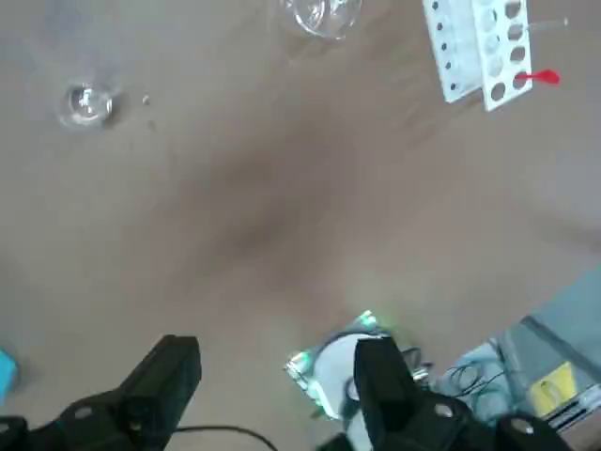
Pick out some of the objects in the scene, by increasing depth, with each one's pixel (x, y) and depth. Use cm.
1. small clear glass container: [84, 104], 43.5 cm
2. white test tube rack: [485, 45], 43.9 cm
3. red pipette: [548, 76], 44.2 cm

